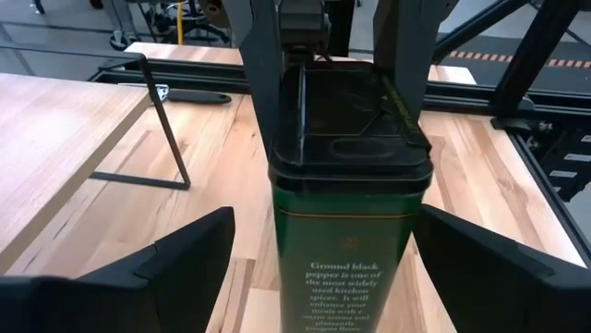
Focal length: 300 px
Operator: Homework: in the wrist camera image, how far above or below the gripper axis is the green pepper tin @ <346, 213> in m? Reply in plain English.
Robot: The up/down offset of the green pepper tin @ <346, 213> from the tool axis, in the gripper frame, is 0.028 m up.
